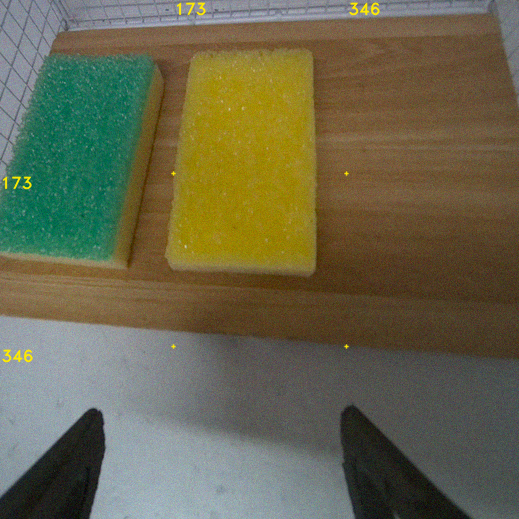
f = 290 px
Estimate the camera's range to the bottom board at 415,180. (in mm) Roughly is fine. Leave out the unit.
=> 152
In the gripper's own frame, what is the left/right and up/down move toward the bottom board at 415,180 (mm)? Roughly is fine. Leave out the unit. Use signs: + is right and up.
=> 102, 52
